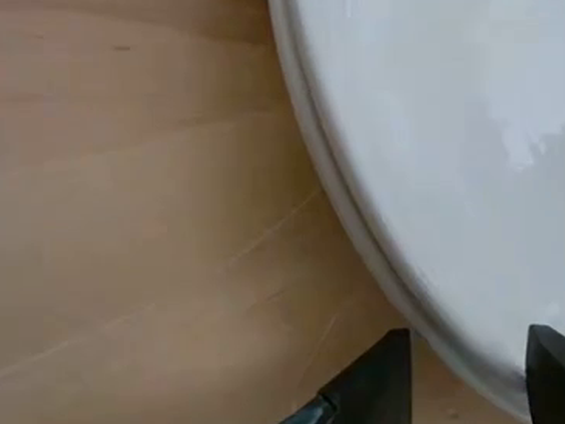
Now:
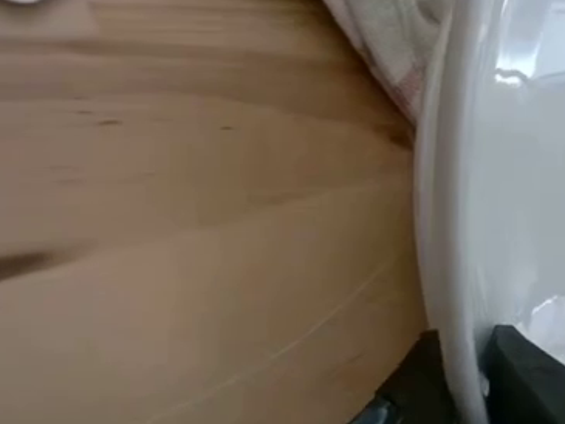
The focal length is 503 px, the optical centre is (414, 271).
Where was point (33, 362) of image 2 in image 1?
out of view
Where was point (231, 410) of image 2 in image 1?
[135, 345]
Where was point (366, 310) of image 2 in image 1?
[292, 242]
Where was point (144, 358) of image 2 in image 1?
[26, 288]
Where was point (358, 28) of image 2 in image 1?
out of view
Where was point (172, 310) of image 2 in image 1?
[58, 238]
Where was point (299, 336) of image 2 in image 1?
[213, 268]
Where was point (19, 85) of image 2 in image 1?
out of view
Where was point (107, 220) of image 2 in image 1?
out of view
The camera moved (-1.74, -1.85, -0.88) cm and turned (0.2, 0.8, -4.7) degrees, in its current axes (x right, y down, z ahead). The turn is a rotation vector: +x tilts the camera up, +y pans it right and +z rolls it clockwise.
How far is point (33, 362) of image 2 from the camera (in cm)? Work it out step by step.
In image 1: out of view, so can't triangulate
Estimated depth ≈ 8.3 cm
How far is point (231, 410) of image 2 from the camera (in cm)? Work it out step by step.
In image 1: (135, 345)
Lens distortion: small
Corrected for the turn = (135, 345) rotated by (-0.2, -0.8, 4.7) degrees = (120, 324)
Disparity in x = 120 - 231 = -111 px
Pixels from centre = 120 - 414 = -294 px
Depth = (focal length * move right - pixels from centre * move ahead) / disparity = (503 * (-1.74) - (-294) * (-0.88)) / (-111) = (-875.22 - 258.72) / (-111) = -1133.94 / (-111) = 10.2 cm
